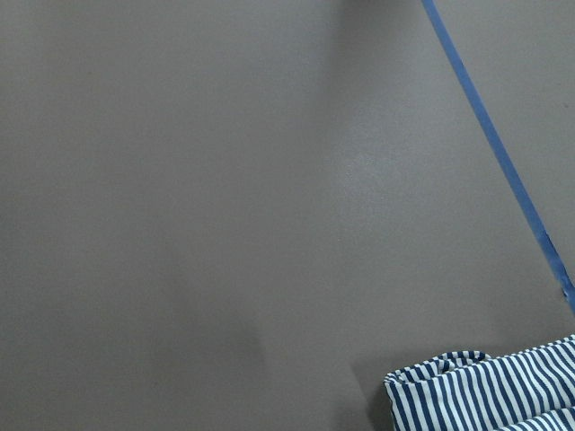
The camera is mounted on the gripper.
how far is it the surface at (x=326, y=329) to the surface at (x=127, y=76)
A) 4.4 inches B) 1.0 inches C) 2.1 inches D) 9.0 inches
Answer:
D)
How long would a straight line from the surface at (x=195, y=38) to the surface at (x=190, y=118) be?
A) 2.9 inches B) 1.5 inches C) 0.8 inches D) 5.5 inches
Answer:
A)
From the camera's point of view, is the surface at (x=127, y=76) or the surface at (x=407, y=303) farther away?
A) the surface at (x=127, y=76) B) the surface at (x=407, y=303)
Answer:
A)
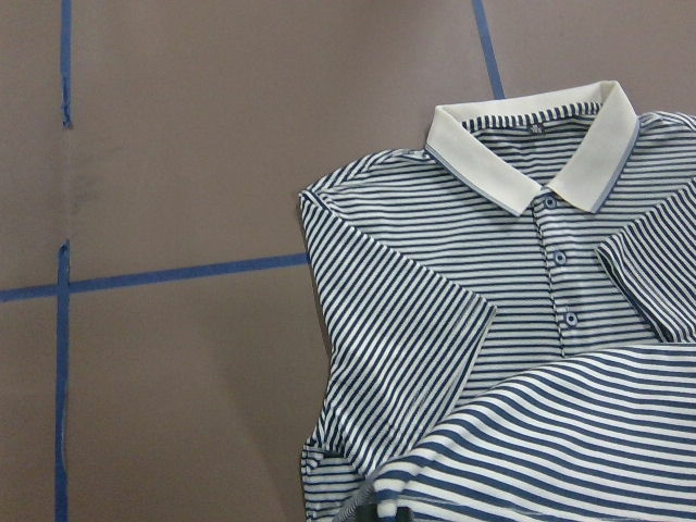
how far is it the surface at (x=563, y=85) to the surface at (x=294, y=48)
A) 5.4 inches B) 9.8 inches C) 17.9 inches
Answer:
B)
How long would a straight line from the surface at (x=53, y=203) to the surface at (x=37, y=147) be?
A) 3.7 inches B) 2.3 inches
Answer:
B)
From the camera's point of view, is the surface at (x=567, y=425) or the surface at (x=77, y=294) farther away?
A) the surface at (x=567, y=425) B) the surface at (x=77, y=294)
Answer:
B)
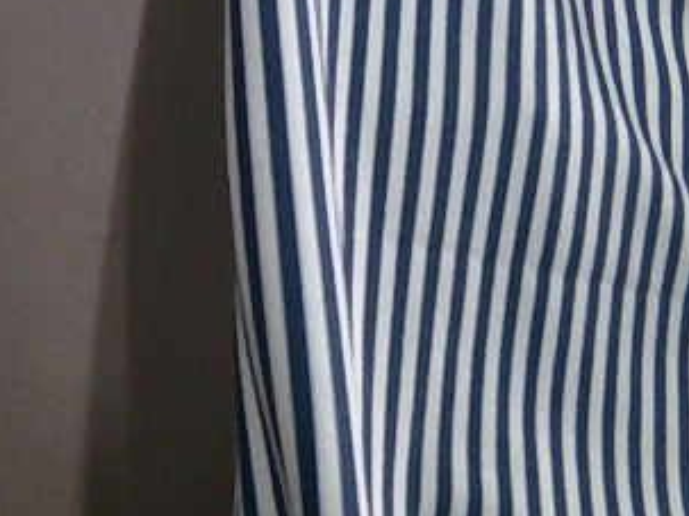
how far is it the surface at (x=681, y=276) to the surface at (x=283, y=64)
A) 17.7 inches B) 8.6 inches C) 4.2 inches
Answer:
C)
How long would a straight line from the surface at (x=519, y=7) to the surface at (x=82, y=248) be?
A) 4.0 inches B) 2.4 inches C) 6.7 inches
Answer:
A)
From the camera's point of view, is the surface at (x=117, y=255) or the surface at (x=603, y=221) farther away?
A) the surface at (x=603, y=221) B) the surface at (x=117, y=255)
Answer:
A)
